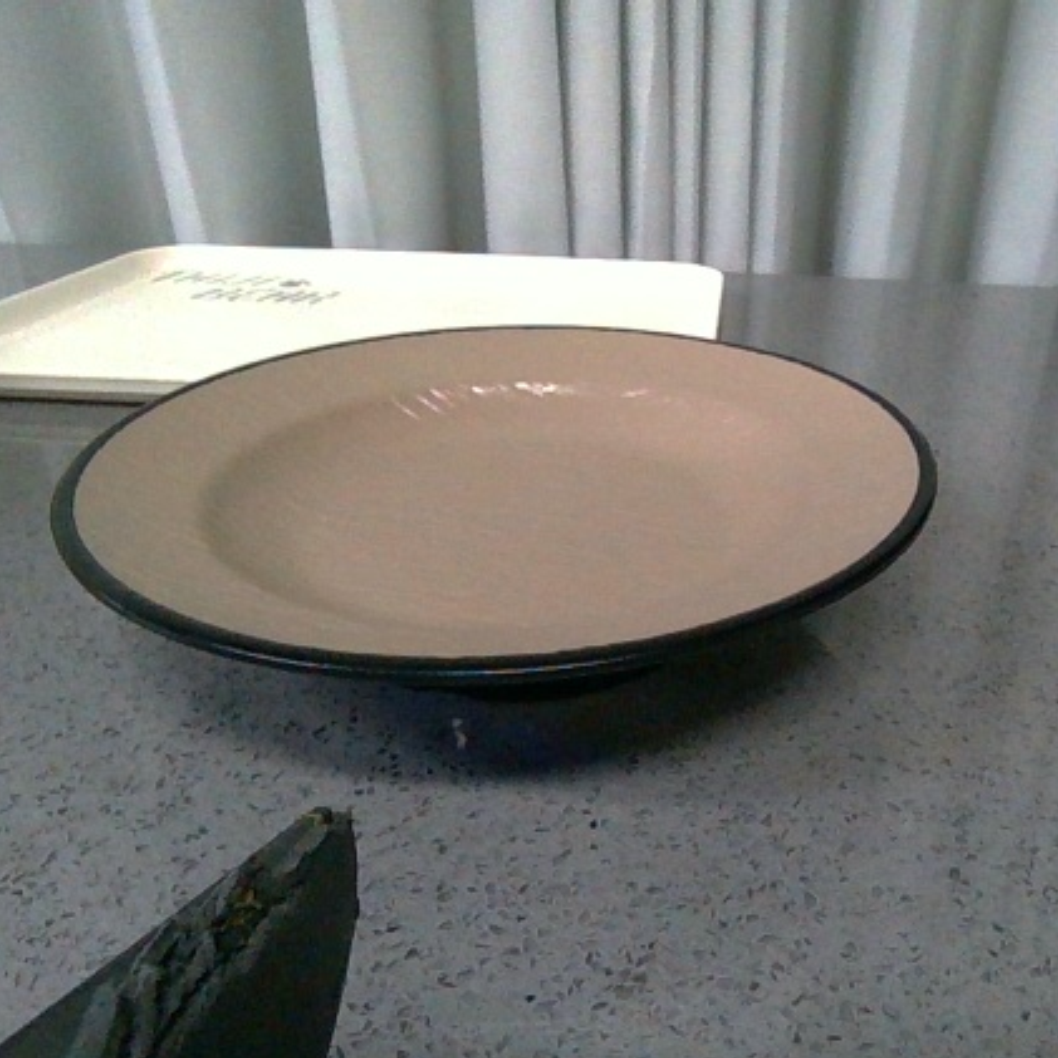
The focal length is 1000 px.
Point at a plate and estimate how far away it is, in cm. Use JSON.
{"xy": [493, 493], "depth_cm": 31.7}
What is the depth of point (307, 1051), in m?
0.089
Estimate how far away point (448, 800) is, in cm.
22.0
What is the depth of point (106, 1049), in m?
0.066
